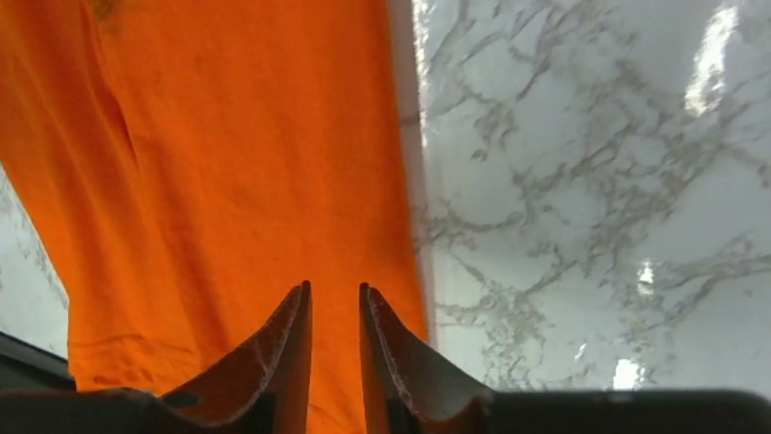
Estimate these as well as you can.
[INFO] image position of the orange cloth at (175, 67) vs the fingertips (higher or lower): higher
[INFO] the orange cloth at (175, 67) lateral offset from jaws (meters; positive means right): -0.05
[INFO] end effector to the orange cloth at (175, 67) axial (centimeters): 7
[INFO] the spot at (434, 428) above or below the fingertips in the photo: below
